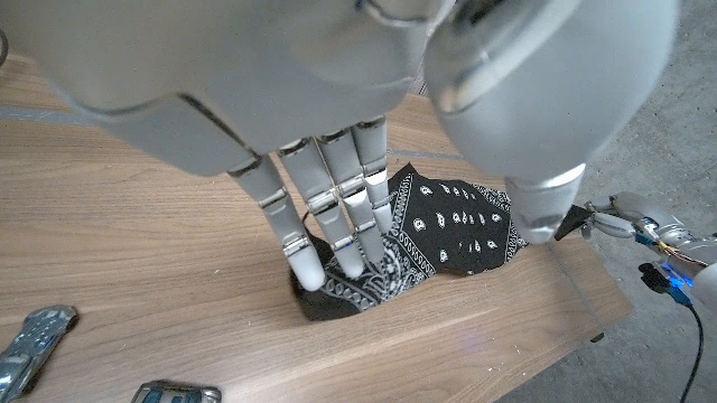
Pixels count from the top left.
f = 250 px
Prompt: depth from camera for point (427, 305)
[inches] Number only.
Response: 16.5

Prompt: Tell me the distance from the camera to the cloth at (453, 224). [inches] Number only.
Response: 14.7

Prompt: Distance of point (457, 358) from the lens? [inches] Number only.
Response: 15.4

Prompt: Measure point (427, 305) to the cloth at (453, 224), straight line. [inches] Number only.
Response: 5.5

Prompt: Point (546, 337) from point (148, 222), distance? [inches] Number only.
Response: 27.5

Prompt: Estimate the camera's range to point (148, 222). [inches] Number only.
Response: 12.4

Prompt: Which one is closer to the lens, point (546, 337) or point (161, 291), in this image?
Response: point (161, 291)

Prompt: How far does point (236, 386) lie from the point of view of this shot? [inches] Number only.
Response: 10.5

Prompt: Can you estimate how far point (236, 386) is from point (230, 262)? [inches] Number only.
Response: 5.1

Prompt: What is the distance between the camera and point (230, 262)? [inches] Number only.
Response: 12.9

